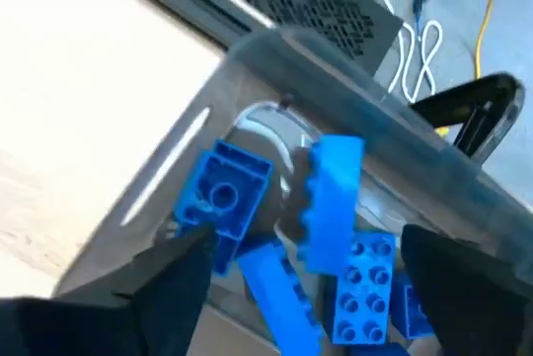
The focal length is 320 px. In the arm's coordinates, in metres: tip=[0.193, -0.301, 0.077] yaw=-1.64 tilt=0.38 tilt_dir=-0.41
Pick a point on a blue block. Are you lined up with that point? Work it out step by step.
Blue block: at (333, 183)
Spot straight below the gripper: (282, 210)
Gap right in the picture ≈ 0.020 m
Gap up in the picture ≈ 0.016 m
Picture right, in the arm's axes = (cos(yaw), sin(yaw)) = (cos(-1.64), sin(-1.64)) = (-0.069, -0.998)
Picture up, in the arm's axes = (-sin(yaw), cos(yaw)) = (0.998, -0.069)
Move = gap right × picture right + gap up × picture up = 0.020 × (-0.069, -0.998) + 0.016 × (0.998, -0.069) = (0.015, -0.021) m
Target = tip + move = (0.193, -0.301) + (0.015, -0.021) = (0.208, -0.322) m
Length of the move = √(0.015² + (-0.021)²) = 0.026 m
Lined up (within 0.02 m)? 0.026 ≥ 0.02, so no
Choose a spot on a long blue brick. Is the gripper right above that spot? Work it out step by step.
Long blue brick: at (223, 192)
Spot straight below the gripper: (282, 210)
Gap right in the picture ≈ -0.032 m
Gap up in the picture ≈ 0.012 m
Picture right, in the arm's axes = (cos(yaw), sin(yaw)) = (cos(-1.64), sin(-1.64)) = (-0.069, -0.998)
Picture up, in the arm's axes = (-sin(yaw), cos(yaw)) = (0.998, -0.069)
Move = gap right × picture right + gap up × picture up = -0.032 × (-0.069, -0.998) + 0.012 × (0.998, -0.069) = (0.014, 0.031) m
Target = tip + move = (0.193, -0.301) + (0.014, 0.031) = (0.207, -0.270) m
Length of the move = √(0.014² + 0.031²) = 0.034 m
Lined up (within 0.02 m)? 0.034 ≥ 0.02, so no
